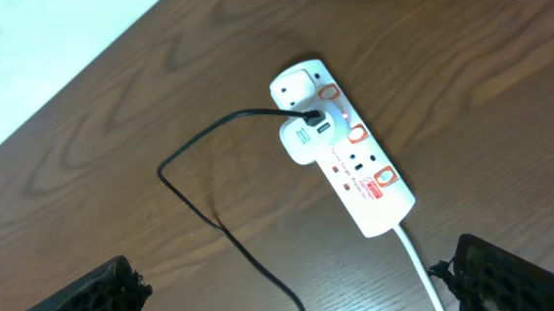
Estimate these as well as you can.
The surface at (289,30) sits 0.390 m from the camera.
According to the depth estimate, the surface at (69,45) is 0.446 m from the camera.
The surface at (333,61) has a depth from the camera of 0.372 m.
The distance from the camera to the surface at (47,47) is 0.431 m.
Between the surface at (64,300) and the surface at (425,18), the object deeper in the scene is the surface at (425,18).
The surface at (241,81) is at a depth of 0.409 m.
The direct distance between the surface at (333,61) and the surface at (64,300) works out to 0.354 m.
